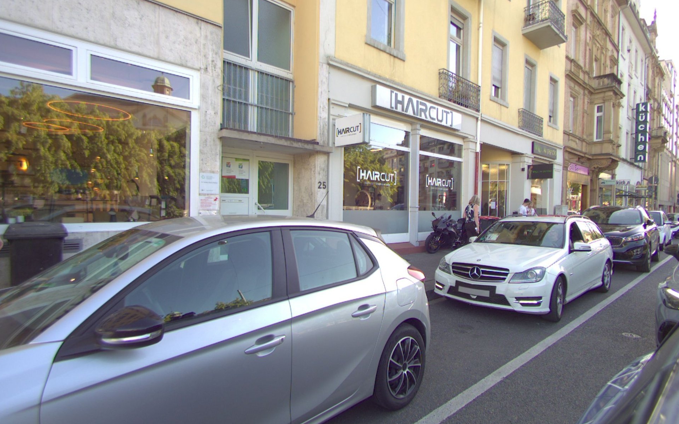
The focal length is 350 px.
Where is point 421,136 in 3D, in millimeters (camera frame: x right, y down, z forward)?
(2879, -2535, 12379)

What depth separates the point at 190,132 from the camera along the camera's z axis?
5.92m

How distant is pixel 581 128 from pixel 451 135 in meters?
13.2

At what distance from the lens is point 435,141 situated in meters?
13.3

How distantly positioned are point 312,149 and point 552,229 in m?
4.90

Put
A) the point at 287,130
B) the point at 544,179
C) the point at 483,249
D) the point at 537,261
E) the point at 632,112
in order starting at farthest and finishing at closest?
the point at 632,112 → the point at 544,179 → the point at 287,130 → the point at 483,249 → the point at 537,261

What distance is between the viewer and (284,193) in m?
8.67

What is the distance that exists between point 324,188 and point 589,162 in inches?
795

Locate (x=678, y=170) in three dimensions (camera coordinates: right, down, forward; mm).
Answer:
(48664, -5672, 51248)

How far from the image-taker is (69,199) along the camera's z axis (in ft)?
33.8

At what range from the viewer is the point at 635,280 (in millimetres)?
7720

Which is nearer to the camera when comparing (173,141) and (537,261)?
(537,261)

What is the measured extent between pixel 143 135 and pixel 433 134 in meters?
8.27

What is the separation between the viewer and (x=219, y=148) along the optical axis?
710 cm

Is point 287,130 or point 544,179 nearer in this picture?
point 287,130

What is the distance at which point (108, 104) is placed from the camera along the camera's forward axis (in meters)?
5.90

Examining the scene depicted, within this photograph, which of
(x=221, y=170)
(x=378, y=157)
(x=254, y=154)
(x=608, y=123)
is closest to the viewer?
(x=221, y=170)

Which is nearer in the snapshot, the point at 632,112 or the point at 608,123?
the point at 608,123

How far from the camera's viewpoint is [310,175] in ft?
25.8

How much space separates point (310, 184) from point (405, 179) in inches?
144

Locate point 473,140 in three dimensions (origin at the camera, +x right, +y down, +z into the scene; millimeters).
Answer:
(4591, -2381, 12119)

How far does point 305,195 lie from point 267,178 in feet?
5.97

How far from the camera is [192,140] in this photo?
19.5ft
